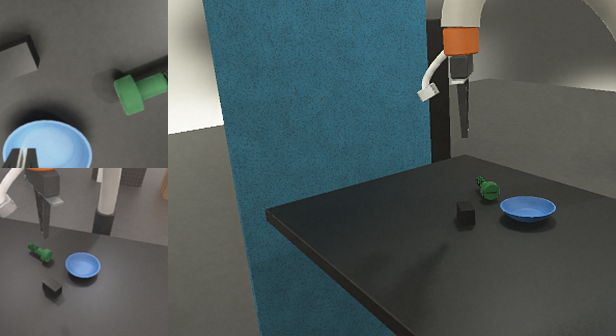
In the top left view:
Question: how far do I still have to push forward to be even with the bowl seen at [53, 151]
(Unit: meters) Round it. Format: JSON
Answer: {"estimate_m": 0.16}

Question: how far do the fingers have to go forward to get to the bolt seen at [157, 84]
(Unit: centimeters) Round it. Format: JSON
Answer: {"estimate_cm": 13}

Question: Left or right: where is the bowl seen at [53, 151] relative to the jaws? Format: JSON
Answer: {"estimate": "right"}

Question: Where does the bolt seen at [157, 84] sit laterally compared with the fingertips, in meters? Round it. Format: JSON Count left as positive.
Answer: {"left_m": -0.11}

